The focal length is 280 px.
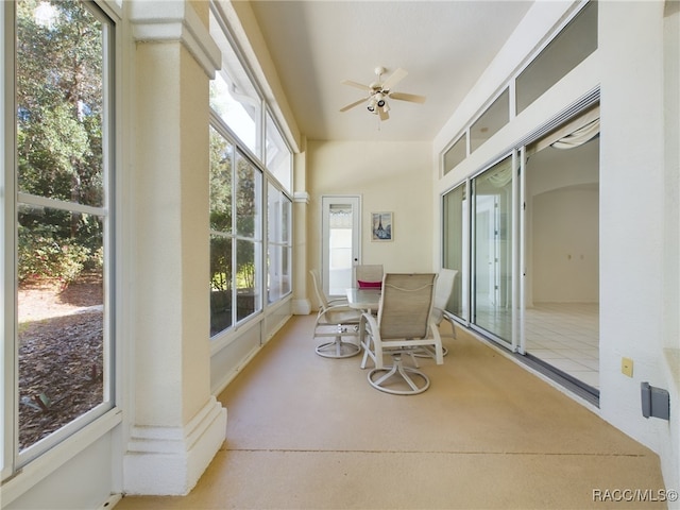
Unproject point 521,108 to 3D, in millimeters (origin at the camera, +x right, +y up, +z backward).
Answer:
(1860, 1500, -2869)

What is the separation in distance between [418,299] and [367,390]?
0.84 meters

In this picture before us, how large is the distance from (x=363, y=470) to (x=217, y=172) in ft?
7.61

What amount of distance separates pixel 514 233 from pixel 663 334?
1.62m

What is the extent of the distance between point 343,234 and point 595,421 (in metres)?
4.46

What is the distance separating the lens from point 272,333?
385cm

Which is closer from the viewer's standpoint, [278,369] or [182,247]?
[182,247]

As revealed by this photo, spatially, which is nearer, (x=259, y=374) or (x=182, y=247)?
(x=182, y=247)

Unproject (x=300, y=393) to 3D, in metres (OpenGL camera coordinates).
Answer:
(-0.31, -1.08, -2.18)

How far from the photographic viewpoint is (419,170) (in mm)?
5680

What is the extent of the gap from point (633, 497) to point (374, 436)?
1180 mm

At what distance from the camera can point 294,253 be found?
5348mm

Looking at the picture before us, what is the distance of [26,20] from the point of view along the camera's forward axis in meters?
0.91

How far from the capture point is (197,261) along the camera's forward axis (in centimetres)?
138

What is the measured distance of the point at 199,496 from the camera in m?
1.23

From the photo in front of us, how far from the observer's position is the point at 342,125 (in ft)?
16.3

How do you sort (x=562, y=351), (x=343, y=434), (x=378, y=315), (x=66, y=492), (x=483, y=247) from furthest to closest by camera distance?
(x=483, y=247), (x=562, y=351), (x=378, y=315), (x=343, y=434), (x=66, y=492)

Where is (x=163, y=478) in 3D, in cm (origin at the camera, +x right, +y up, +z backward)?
(-78, -98, -123)

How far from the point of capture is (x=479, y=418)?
184 centimetres

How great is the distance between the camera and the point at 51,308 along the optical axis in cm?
102

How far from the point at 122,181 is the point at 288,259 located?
153 inches

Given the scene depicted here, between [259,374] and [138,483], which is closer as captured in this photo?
[138,483]

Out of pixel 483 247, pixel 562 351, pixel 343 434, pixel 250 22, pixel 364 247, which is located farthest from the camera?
pixel 364 247
